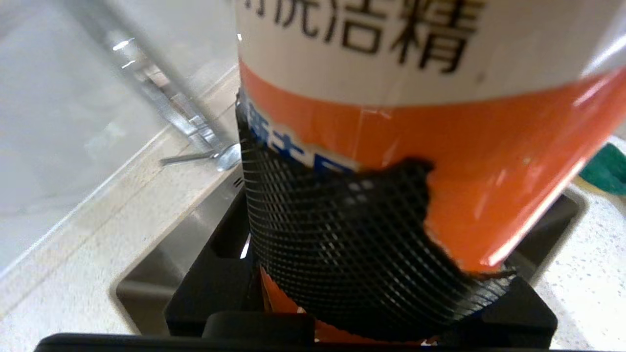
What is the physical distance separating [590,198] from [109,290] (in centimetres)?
64.5

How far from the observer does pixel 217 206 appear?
1.689ft

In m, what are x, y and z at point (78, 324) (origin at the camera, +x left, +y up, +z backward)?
(0.316, -0.195, -0.424)

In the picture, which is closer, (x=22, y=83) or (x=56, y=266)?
(x=22, y=83)

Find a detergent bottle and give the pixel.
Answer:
(440, 147)

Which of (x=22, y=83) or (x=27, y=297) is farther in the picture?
(x=27, y=297)

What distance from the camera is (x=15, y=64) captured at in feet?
1.022

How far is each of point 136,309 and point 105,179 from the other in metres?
0.191

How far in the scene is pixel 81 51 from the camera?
0.344 meters

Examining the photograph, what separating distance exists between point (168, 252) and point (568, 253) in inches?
21.15

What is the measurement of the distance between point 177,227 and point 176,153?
12.4 centimetres

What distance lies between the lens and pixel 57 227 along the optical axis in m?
0.440

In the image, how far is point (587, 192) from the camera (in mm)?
395

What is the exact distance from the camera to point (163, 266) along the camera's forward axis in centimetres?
49.7

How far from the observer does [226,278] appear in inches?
3.30

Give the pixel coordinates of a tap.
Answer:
(166, 112)

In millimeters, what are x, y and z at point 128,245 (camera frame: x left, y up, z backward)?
(274, -98, -469)

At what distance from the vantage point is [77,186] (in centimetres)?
43.2
